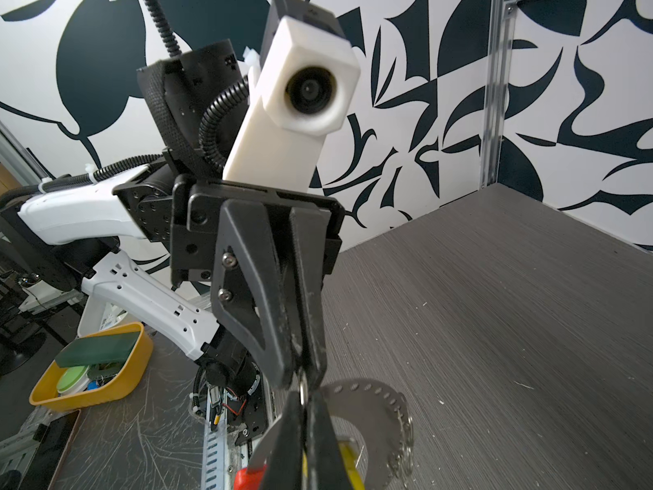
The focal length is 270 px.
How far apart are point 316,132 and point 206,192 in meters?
0.059

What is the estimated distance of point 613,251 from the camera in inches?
21.74

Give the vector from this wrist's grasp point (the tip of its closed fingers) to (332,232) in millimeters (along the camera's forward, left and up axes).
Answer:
(90, -12, 59)

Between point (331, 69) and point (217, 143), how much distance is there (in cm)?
11.1

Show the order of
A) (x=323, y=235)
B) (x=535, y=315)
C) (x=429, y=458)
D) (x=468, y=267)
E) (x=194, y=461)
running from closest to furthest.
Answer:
(x=323, y=235) < (x=429, y=458) < (x=194, y=461) < (x=535, y=315) < (x=468, y=267)

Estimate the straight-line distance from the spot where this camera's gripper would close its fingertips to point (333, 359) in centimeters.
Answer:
45.2

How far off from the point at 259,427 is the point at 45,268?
380 mm

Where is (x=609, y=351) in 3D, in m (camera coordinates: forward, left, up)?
(0.429, -0.404, -0.143)

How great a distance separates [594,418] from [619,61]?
0.527m

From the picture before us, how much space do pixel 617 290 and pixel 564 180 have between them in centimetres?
26.5

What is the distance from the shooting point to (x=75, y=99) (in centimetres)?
47.4

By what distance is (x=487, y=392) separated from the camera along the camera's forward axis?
42.1 centimetres

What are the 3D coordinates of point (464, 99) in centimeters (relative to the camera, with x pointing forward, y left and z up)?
(71.9, -34.0, 34.0)

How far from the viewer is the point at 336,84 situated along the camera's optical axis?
11.3 cm

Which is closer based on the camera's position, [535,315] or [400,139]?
[535,315]

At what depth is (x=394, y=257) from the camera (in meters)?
0.681

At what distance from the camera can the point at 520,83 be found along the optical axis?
67.0 cm

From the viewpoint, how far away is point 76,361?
0.591 m

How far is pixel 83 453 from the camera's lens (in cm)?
48.6

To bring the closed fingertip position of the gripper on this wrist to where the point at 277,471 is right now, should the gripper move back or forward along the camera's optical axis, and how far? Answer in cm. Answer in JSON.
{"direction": "back", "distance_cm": 3.3}

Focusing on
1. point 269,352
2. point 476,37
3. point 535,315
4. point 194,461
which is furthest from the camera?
point 476,37

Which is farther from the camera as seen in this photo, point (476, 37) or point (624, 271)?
point (476, 37)

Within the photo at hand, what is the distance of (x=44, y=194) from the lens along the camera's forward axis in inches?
12.02

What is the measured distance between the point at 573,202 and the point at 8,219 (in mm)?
984

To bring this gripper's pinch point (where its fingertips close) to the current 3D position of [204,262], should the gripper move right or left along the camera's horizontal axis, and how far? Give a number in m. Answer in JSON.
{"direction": "left", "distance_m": 0.063}

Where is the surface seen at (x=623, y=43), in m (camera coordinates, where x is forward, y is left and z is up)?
(0.493, -0.476, 0.304)
